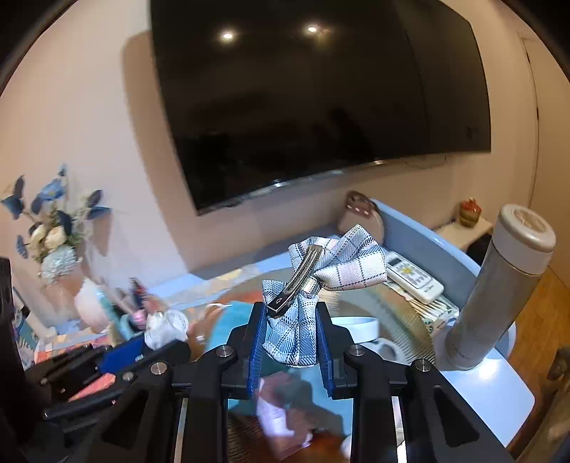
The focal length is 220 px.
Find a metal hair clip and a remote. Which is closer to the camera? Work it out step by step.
Metal hair clip: pixel (298, 280), depth ~ 12.8 cm
Remote: pixel (413, 274), depth ~ 33.1 cm
Depths: 12.8 < 33.1
Closer: metal hair clip
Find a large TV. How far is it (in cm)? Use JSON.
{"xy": [321, 100], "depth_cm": 29.8}
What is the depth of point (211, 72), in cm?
22.7
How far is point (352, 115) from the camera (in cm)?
32.7
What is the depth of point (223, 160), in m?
0.303
